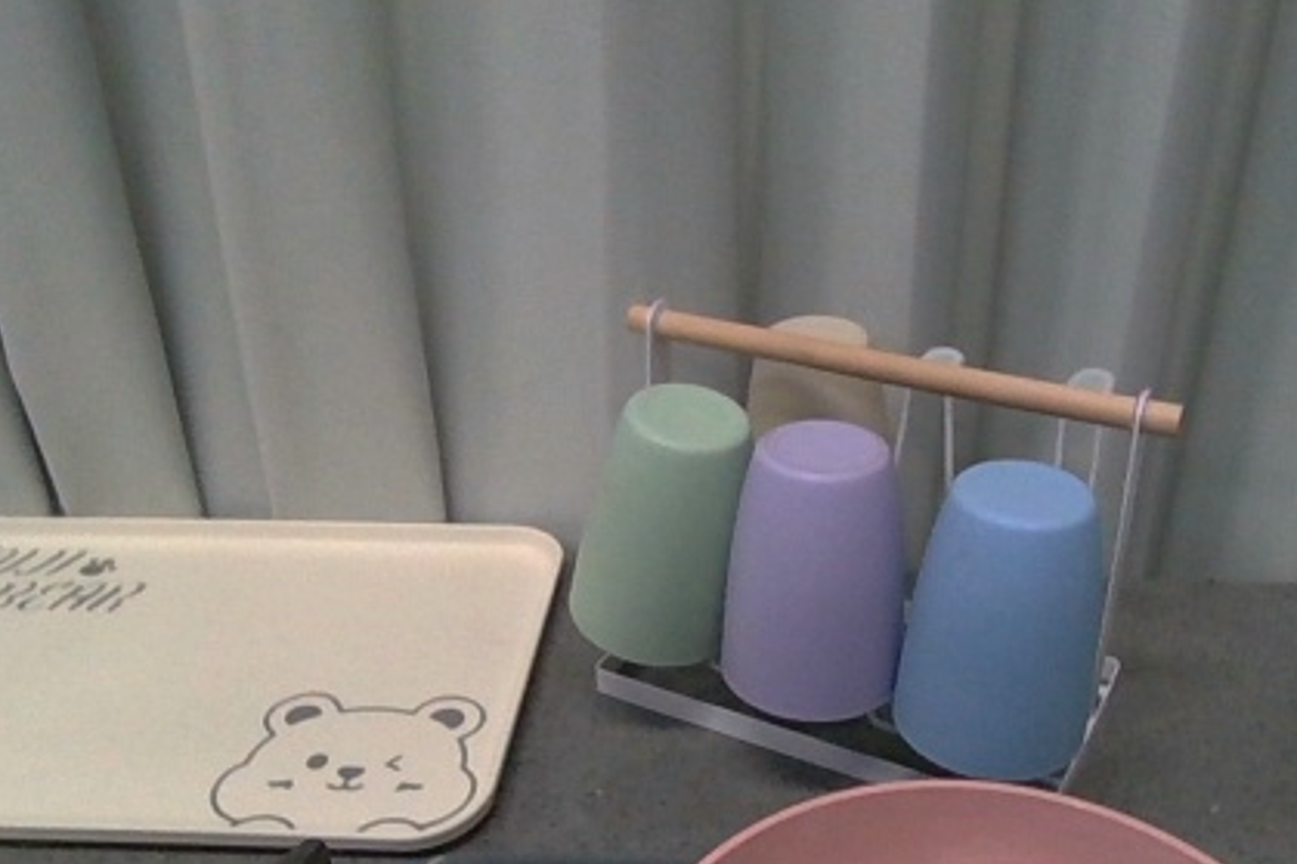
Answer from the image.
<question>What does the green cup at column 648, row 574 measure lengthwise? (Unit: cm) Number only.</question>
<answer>12.1</answer>
